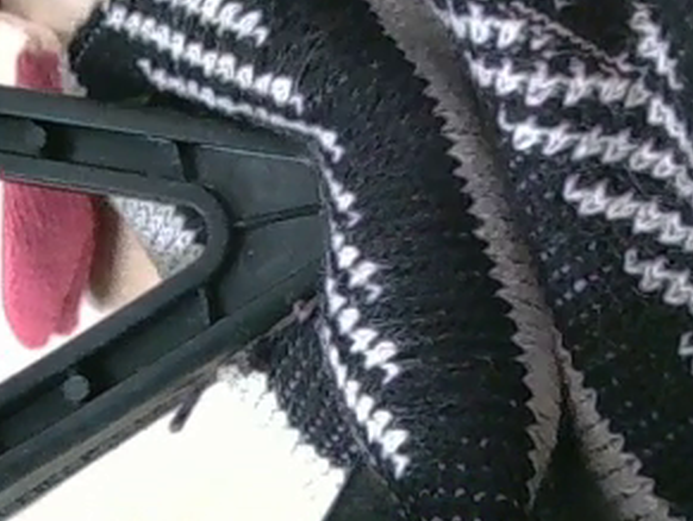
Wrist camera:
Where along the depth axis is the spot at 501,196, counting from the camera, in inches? 3.3 inches.
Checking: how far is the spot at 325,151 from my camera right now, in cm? Its depth is about 8.8 centimetres.
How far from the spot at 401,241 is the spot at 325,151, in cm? roughly 1.3 centimetres
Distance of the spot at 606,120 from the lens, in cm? Estimated at 7.7 centimetres.
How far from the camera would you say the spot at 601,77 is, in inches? I'd estimate 3.0 inches.
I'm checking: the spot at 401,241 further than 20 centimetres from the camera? No
